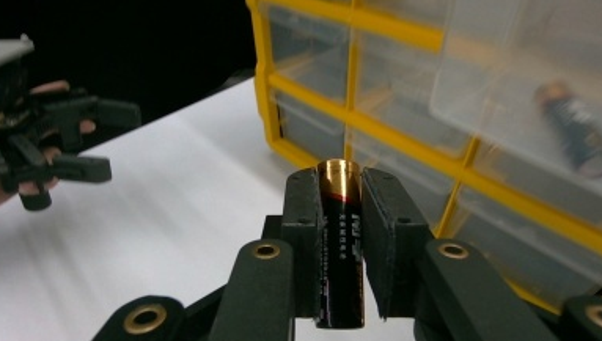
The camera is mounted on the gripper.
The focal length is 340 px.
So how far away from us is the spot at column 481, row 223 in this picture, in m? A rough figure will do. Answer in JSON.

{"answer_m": 0.28}

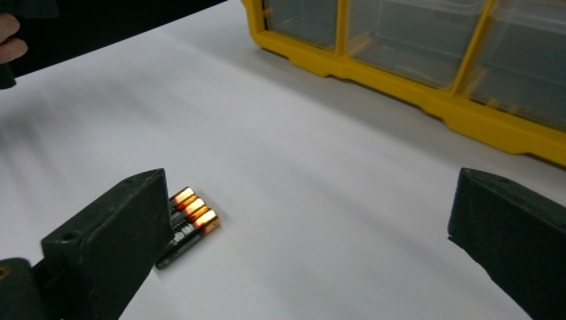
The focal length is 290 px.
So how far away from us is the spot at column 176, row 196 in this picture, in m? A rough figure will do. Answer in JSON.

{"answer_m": 0.21}

